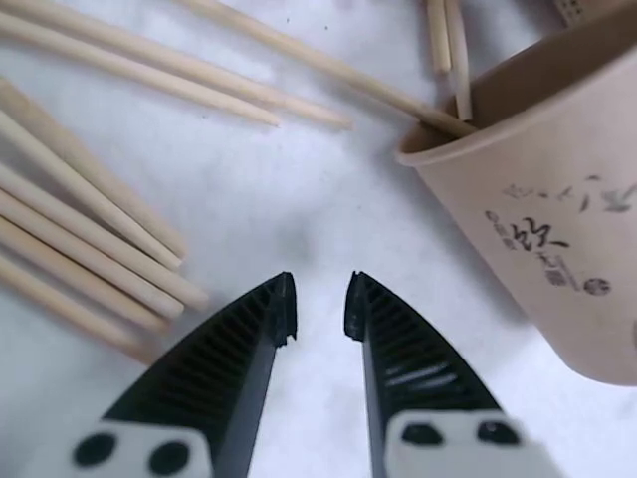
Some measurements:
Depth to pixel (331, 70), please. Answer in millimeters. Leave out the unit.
157
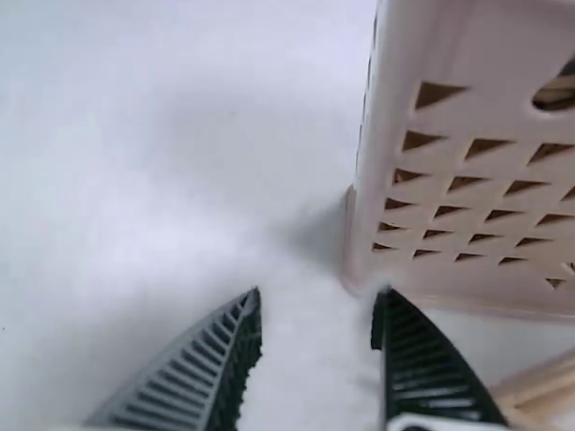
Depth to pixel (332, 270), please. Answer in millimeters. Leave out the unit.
212
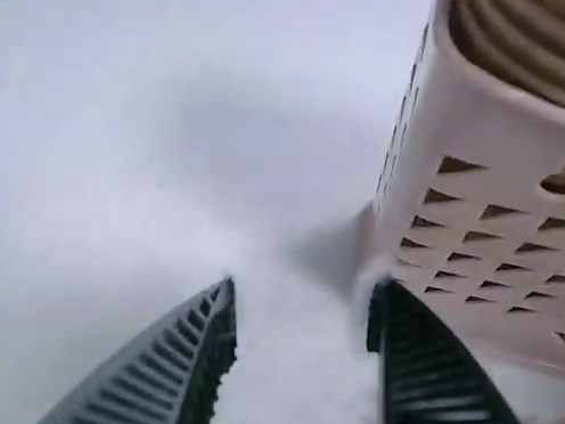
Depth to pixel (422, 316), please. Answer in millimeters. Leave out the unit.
113
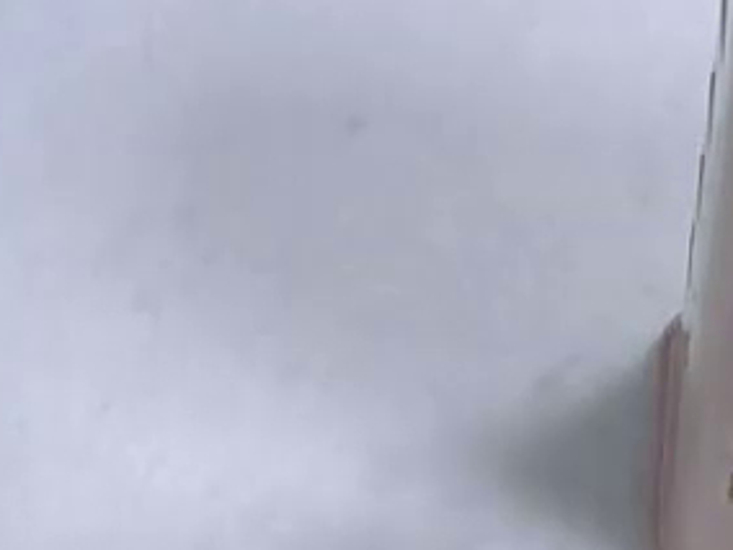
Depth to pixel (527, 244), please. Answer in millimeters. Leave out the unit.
250
